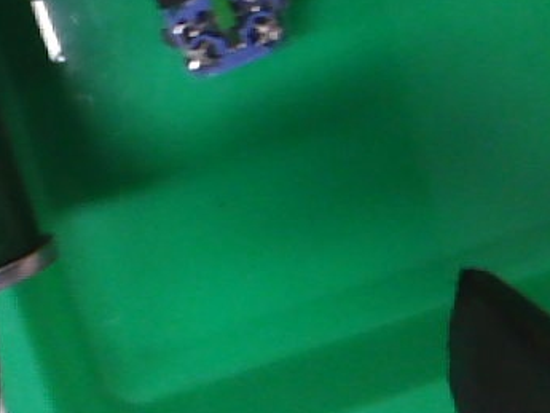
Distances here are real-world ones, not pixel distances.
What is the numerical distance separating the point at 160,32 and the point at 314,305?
4.09 inches

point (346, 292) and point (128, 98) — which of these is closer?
point (128, 98)

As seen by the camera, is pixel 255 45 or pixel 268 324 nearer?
pixel 255 45

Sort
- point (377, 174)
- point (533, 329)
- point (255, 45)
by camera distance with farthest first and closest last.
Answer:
1. point (377, 174)
2. point (255, 45)
3. point (533, 329)

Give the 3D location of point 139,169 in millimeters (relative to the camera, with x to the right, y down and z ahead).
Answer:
(-43, -12, 249)

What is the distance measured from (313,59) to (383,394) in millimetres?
106

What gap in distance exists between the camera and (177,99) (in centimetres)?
24.7

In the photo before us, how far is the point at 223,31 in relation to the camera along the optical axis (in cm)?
21.7

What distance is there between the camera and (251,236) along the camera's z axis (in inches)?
10.27

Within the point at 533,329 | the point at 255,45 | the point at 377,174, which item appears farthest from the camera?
the point at 377,174

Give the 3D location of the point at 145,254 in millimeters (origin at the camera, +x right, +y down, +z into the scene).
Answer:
(-42, 16, 256)

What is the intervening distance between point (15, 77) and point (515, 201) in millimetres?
170

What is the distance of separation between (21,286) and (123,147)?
0.172 feet

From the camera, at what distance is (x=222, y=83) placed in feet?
0.814

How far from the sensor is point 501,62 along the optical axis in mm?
262

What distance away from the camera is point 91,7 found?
0.772 ft

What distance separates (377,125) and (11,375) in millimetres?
137

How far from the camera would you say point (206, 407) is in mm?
261

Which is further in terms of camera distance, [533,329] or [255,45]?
[255,45]

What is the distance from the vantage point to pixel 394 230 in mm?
269

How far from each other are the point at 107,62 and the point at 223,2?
0.157 feet

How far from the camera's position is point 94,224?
251 mm

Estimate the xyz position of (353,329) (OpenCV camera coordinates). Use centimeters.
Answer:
(2.6, 4.1, 27.3)
